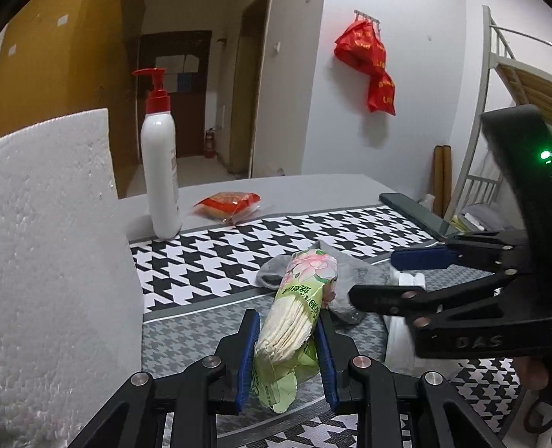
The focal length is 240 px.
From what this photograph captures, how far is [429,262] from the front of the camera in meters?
0.165

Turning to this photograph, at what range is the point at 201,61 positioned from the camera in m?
2.853

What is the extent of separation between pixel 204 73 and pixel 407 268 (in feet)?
12.434

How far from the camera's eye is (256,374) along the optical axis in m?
0.084

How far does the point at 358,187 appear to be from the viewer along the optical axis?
495mm

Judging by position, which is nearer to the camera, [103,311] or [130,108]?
[103,311]

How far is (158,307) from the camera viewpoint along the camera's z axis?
18.2cm

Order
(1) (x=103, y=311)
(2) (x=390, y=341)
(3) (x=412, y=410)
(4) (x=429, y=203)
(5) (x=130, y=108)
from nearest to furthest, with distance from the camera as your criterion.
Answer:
(3) (x=412, y=410), (1) (x=103, y=311), (2) (x=390, y=341), (4) (x=429, y=203), (5) (x=130, y=108)

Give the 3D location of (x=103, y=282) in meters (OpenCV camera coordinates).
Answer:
(-0.094, 0.028, 0.103)

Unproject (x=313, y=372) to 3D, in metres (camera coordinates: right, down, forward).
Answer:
(0.017, 0.070, 0.098)

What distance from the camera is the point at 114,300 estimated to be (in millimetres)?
114

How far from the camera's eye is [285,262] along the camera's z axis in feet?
0.753

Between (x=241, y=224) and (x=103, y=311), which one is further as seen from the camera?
(x=241, y=224)

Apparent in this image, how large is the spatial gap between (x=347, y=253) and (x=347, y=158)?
4.301 ft

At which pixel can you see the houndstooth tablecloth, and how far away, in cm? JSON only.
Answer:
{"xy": [221, 263], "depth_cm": 24.2}

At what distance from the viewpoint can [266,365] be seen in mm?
80

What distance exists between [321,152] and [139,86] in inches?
118.95

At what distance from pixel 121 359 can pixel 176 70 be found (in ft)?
12.472
